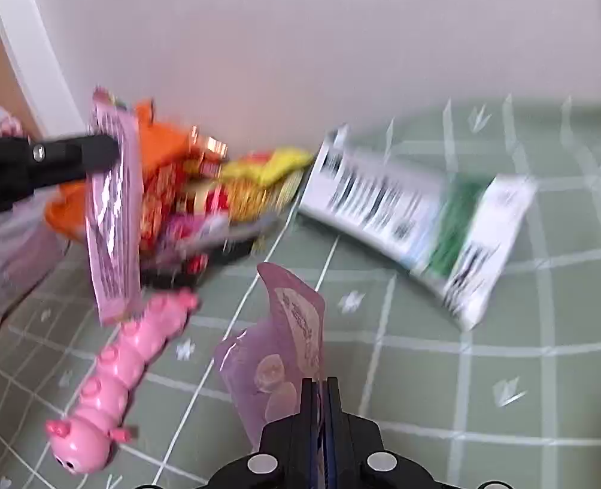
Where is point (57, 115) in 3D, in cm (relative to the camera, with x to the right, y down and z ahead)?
(-30.5, -17.4, 37.5)

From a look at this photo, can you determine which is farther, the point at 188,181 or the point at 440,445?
the point at 188,181

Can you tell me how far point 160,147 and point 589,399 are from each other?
30.4 centimetres

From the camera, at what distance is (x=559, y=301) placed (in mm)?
151

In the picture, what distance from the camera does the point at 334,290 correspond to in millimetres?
216

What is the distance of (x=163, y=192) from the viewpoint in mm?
279

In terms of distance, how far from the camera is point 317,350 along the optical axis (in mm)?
129

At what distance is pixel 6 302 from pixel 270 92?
0.359 meters

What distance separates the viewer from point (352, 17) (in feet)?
0.828

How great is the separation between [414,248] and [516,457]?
0.114m

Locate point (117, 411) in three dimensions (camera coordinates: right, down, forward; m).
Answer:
(-0.105, 0.090, 0.174)

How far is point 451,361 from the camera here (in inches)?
6.32

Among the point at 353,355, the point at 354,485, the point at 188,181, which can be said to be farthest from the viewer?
the point at 188,181

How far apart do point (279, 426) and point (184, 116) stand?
347 millimetres

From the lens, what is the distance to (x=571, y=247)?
0.510 ft

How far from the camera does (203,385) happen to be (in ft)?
0.602

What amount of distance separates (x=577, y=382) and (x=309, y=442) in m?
0.133

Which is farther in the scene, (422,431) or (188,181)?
(188,181)

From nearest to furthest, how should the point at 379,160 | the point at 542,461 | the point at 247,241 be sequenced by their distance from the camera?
the point at 542,461, the point at 379,160, the point at 247,241

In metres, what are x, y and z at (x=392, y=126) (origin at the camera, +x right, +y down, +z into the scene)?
(0.067, -0.088, 0.259)

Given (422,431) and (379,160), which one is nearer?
(422,431)

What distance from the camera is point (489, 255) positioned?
165 mm
